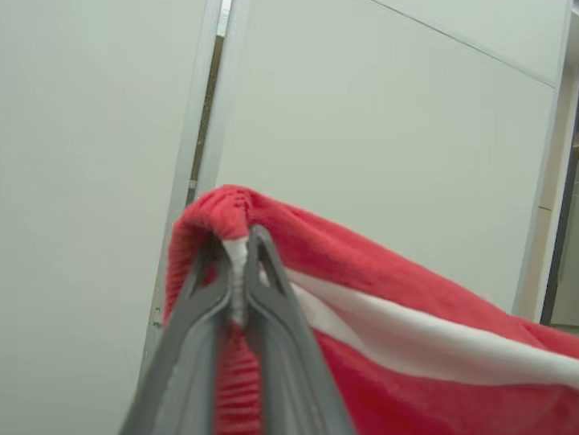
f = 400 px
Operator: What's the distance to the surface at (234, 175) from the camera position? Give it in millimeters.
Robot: 771 millimetres.
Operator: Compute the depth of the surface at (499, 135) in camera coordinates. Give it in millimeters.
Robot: 1175 millimetres.
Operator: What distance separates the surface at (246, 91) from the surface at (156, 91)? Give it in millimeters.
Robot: 180 millimetres.
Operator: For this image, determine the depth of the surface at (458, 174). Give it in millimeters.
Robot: 1108 millimetres.
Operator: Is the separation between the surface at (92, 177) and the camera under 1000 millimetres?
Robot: Yes.
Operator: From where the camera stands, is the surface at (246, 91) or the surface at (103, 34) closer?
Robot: The surface at (103, 34).
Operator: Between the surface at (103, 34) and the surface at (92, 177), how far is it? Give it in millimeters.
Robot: 251 millimetres.
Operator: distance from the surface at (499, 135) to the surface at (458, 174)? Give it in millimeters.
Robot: 188 millimetres.
